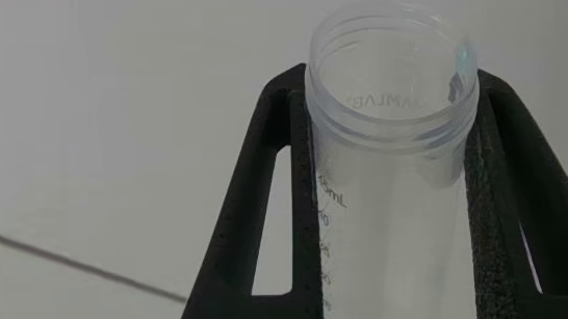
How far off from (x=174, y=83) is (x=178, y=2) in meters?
0.04

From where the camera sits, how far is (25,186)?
375mm

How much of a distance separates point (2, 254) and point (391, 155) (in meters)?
0.32

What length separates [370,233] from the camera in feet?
0.42

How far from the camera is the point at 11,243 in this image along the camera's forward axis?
380 millimetres

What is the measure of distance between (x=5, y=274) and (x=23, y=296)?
1.6 centimetres

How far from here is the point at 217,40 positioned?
376 mm

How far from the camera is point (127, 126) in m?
0.38

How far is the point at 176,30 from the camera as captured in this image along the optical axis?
0.37 m

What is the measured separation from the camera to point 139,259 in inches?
15.56

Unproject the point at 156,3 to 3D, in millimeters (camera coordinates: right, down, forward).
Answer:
(-69, -86, 367)

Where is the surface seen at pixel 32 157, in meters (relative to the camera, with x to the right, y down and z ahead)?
(-0.135, -0.002, 0.372)

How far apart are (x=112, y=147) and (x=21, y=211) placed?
0.06 meters

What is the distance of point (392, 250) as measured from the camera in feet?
0.43

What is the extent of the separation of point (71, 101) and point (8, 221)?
0.243 ft

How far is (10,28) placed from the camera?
14.07 inches

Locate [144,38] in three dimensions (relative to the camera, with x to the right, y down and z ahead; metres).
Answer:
(-0.076, -0.066, 0.369)
